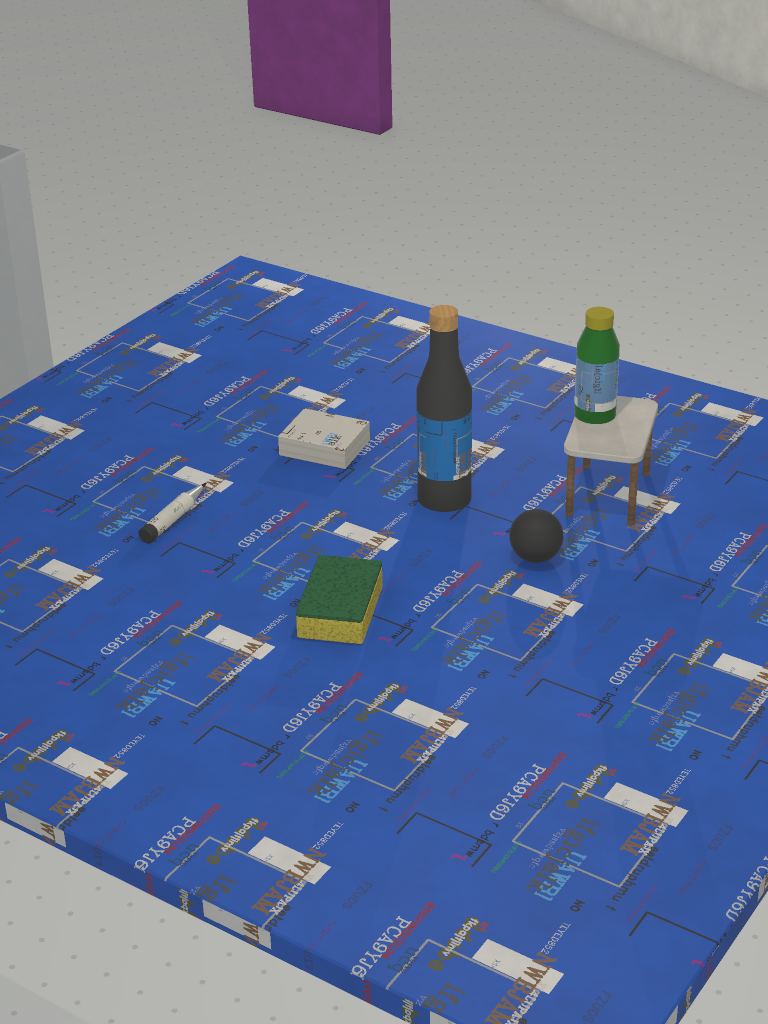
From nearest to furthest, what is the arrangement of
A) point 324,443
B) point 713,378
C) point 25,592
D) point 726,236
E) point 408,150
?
1. point 25,592
2. point 324,443
3. point 713,378
4. point 726,236
5. point 408,150

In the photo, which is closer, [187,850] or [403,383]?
[187,850]

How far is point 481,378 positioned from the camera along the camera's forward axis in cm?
226.6

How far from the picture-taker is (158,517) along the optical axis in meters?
1.98

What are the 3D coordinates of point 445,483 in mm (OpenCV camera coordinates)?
(67, -31, 1990)

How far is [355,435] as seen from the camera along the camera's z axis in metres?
2.10

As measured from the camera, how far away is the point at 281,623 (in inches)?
72.49

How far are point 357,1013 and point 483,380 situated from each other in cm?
82.0

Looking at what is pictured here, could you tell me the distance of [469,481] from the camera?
6.590 feet

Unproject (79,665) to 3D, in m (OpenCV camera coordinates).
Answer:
(-0.299, 0.151, 1.790)

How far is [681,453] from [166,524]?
598 millimetres

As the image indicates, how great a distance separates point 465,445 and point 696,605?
12.17 inches

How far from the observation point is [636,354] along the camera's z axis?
12.494 ft

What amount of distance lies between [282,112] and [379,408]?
3.01 m

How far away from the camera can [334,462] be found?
2.09m

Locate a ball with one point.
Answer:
(536, 535)

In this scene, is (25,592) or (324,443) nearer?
(25,592)

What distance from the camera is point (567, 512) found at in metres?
1.99
